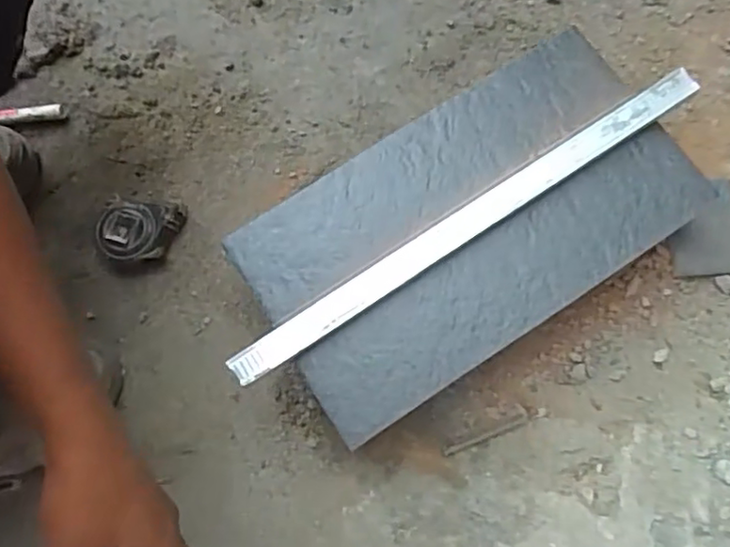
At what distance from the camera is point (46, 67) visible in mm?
723

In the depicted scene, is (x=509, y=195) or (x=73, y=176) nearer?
(x=509, y=195)

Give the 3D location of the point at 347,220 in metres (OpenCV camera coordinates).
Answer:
(-0.015, -0.048, 0.569)

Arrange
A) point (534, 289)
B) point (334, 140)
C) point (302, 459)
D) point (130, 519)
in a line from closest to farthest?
point (130, 519) < point (534, 289) < point (302, 459) < point (334, 140)

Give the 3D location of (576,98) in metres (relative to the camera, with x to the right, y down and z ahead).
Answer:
(0.201, -0.167, 0.591)

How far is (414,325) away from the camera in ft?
1.788

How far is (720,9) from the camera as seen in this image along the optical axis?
71.0 cm

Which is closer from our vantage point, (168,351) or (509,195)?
(509,195)

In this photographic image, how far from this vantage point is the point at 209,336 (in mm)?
637

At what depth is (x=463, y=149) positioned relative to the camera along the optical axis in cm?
57.9

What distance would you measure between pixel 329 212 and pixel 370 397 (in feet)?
0.547

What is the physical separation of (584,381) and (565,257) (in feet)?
0.432

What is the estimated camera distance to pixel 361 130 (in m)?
0.690

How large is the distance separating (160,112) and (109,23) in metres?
0.137

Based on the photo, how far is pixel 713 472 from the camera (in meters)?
0.557

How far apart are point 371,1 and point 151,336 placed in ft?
1.499

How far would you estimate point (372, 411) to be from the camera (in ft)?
1.732

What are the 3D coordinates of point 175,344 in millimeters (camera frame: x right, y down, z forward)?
(-189, 71, 639)

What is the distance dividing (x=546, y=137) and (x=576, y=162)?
4.1 cm

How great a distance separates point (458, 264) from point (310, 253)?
131mm

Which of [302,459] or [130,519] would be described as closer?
[130,519]

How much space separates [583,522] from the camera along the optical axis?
0.557 m

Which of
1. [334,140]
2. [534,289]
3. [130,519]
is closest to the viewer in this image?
[130,519]
